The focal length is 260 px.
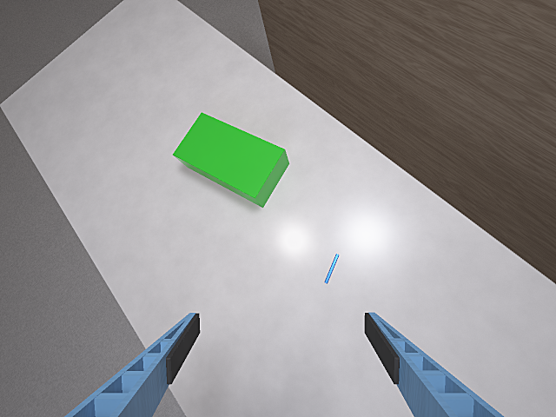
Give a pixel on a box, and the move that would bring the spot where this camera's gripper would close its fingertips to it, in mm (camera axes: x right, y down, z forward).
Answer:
(233, 158), offset (-76, -146, 276)

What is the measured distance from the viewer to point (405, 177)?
416 mm

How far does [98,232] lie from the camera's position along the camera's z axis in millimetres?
492

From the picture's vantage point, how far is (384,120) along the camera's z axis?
899mm

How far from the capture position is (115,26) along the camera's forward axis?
0.652 metres

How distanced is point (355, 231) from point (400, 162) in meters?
0.744

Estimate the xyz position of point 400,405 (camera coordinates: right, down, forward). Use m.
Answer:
(0.161, 0.258, 0.336)

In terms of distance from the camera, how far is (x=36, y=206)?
1511 mm

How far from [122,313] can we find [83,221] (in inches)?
37.32

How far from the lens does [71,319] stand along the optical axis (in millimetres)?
1274

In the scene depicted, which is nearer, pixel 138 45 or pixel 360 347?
pixel 360 347

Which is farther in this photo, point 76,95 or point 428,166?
point 428,166

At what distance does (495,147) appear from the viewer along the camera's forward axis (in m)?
0.643

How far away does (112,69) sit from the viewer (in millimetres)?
610

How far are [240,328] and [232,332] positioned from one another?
1.4 centimetres

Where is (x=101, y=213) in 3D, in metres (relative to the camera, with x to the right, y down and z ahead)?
(-0.348, 0.009, 0.504)

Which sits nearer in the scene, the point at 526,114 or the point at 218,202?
the point at 218,202

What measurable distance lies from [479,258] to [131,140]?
0.658m
